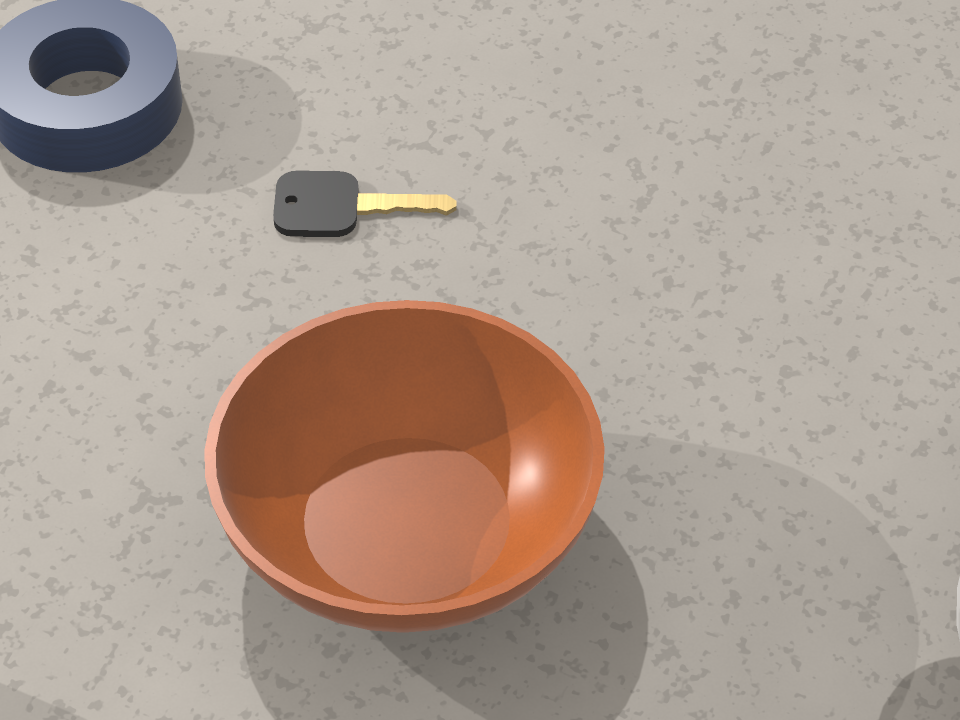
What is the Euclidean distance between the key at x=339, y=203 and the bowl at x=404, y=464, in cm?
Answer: 10.6 centimeters.
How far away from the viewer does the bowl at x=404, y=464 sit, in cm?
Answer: 68.4 centimeters.
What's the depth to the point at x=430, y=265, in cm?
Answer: 73.9 centimeters.
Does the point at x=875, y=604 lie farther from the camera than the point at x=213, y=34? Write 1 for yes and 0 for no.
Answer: 0
